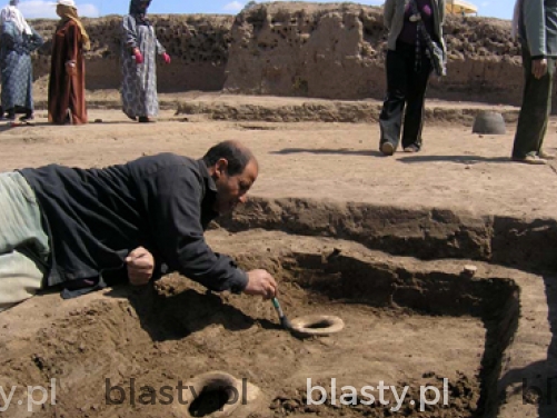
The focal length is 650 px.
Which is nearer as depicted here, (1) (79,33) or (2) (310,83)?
(1) (79,33)

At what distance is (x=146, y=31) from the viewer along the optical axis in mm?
9367

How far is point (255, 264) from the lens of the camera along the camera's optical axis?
3607mm

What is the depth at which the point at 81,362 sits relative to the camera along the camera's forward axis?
8.81ft

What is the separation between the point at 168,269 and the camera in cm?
307

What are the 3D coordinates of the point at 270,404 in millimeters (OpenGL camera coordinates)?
(-31, -778, -2595)

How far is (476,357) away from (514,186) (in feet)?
6.04

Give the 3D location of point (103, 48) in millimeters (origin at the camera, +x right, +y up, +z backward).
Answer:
(-4422, 4070, -16687)

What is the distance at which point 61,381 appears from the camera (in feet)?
8.43

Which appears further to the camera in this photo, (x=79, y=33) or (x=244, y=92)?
(x=244, y=92)

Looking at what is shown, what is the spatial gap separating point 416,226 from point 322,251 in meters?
0.54

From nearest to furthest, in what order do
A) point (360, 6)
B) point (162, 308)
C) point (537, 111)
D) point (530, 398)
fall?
point (530, 398) → point (162, 308) → point (537, 111) → point (360, 6)

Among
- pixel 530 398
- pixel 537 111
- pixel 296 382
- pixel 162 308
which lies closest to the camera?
pixel 530 398

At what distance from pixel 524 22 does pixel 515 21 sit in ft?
0.43

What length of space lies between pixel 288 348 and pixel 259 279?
355 mm

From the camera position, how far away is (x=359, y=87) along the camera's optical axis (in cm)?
1263

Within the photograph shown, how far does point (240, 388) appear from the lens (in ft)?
8.76

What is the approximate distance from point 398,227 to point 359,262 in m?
0.32

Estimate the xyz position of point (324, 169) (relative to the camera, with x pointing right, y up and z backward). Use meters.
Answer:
(0.36, 0.31, -5.11)

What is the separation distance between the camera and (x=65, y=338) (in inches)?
104

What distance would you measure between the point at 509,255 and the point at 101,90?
47.5 feet

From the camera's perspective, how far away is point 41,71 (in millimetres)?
17642
